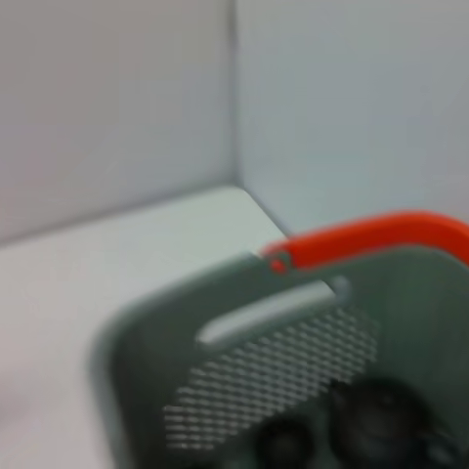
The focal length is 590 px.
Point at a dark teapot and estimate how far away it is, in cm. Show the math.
Position in the image: (379, 419)
Edges: (330, 424), (429, 424)
Apparent size = 429 - 330 = 99 px
Actual size: about 7.5 cm
Distance from the camera = focal length * actual size / apparent size = 590 * 7.5 / 99 = 44.7 cm
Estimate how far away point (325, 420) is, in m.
0.49
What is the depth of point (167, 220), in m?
0.72
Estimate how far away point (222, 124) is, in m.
0.72
